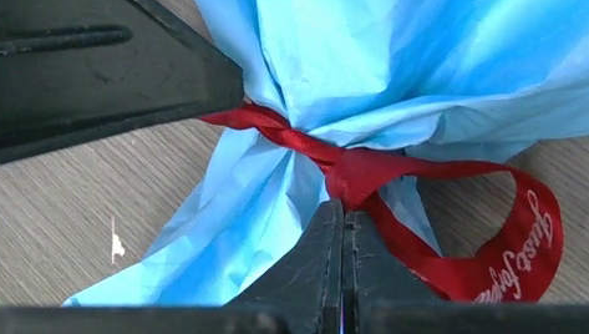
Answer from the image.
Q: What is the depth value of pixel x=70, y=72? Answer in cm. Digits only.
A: 13
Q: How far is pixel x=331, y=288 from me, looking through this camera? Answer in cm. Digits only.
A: 9
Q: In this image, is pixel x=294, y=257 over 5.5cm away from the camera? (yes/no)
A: Yes.
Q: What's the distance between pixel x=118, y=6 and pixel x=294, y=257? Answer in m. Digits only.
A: 0.08
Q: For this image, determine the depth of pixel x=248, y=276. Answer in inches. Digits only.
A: 7
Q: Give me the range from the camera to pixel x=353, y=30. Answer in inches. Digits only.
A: 5
